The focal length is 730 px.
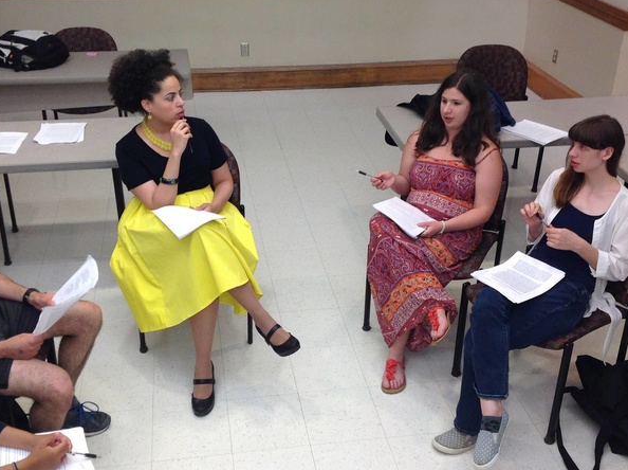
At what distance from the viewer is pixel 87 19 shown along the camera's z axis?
5.57 metres

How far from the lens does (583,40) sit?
5.30 metres

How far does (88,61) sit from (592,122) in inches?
120

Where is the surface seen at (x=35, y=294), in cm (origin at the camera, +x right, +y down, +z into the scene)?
(-93, 20, 242)

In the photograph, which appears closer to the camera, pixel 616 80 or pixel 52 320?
pixel 52 320

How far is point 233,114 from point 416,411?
331 cm

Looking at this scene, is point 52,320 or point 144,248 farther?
point 144,248

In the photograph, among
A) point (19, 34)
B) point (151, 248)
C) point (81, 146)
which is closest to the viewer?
point (151, 248)

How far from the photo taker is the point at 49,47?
419 centimetres

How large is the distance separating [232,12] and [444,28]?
1774mm

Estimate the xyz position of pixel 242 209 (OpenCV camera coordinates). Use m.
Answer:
(-0.30, -0.11, 3.02)

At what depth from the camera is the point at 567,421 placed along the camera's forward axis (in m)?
2.71

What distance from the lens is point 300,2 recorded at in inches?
228

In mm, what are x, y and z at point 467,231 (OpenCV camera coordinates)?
(608, -15, 2902)

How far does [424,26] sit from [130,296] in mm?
4154

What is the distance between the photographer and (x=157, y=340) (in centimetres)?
309

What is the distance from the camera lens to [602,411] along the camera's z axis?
2.62 metres

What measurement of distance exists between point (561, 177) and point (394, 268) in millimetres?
692

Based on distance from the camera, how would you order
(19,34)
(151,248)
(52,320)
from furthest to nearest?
(19,34) → (151,248) → (52,320)

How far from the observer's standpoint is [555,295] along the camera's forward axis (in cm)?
251

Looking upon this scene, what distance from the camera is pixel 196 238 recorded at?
266 cm

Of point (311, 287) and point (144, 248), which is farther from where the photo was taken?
point (311, 287)

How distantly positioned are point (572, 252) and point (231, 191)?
1.31 meters
